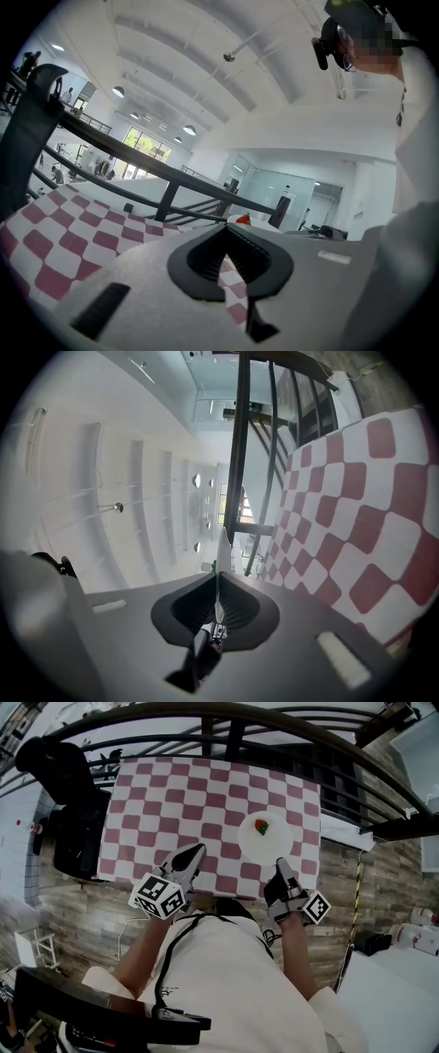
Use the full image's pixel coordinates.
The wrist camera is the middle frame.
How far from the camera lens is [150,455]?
296.2 cm

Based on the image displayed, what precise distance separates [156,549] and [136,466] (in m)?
3.39

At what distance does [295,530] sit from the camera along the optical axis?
0.39 m

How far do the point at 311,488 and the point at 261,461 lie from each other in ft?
6.48

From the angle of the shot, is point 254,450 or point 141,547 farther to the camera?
point 141,547

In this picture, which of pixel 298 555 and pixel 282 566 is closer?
pixel 298 555

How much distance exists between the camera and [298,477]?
0.38m

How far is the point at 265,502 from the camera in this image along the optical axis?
64.3 cm

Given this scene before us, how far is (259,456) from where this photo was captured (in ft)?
5.94

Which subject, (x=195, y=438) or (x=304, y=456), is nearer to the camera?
(x=304, y=456)

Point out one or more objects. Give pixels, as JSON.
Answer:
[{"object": "plate", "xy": [218, 557]}]

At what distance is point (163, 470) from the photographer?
3.85 meters

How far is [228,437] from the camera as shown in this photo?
116.96 inches

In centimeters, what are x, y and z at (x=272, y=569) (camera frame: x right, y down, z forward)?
(29.9, 26.3, 53.9)

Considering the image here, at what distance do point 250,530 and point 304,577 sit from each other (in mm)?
458

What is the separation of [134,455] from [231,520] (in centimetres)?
400.0

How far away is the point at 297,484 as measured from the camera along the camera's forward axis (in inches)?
15.22

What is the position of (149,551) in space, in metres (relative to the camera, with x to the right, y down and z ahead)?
(-2.917, 1.111, 3.759)
